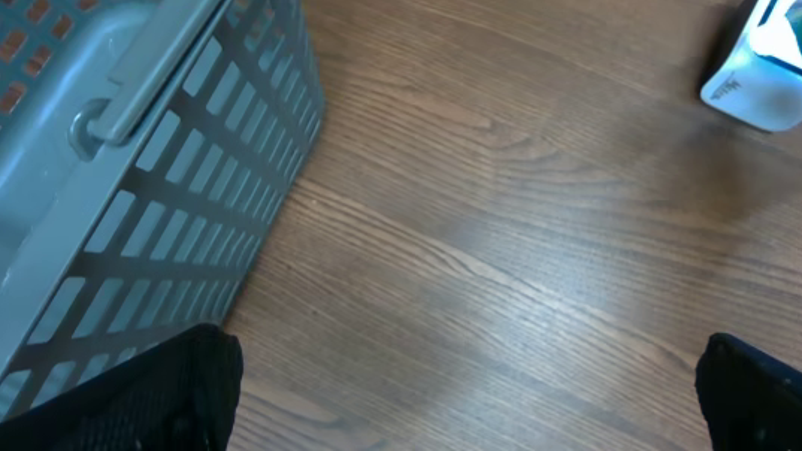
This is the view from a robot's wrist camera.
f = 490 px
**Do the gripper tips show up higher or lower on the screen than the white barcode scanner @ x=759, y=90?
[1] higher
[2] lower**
[2] lower

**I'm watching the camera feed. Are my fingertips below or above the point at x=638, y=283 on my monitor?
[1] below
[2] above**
[1] below

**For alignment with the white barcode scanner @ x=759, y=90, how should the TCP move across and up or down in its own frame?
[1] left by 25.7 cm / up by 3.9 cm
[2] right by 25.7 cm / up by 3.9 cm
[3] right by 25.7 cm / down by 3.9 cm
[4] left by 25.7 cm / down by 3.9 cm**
[3] right by 25.7 cm / down by 3.9 cm

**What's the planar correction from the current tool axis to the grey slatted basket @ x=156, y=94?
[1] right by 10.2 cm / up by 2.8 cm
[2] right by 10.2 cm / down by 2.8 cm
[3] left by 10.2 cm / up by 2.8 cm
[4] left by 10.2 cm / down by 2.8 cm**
[3] left by 10.2 cm / up by 2.8 cm

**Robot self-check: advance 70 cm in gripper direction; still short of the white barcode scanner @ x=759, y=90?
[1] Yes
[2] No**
[2] No

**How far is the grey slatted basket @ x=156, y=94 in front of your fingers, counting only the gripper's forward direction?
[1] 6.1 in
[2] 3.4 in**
[2] 3.4 in

